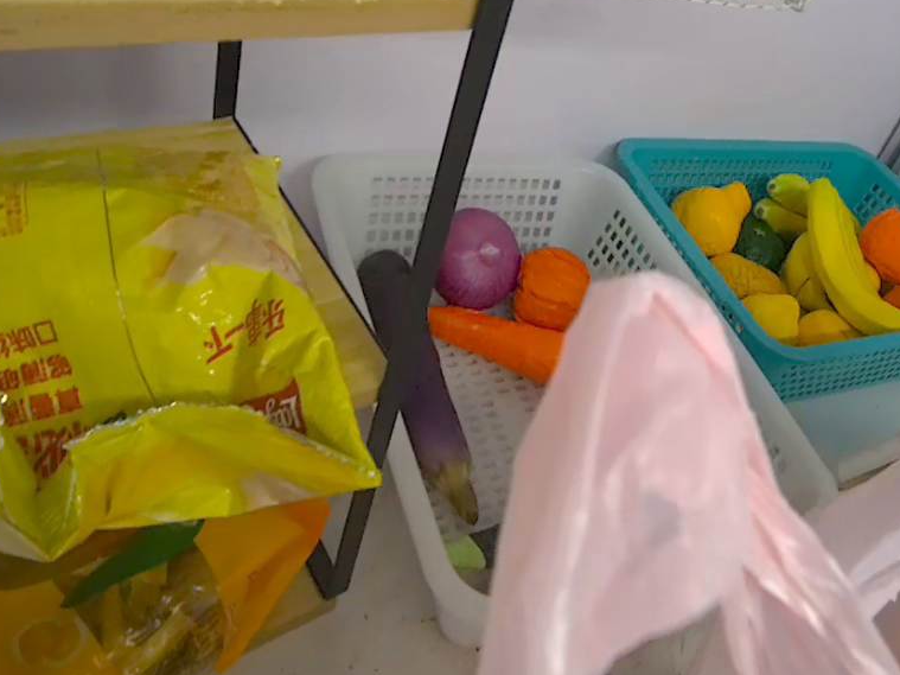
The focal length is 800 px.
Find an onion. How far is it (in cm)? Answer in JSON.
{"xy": [482, 258], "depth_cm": 60.5}
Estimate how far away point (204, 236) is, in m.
0.27
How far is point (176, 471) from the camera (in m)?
0.26
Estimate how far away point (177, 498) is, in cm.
26.3
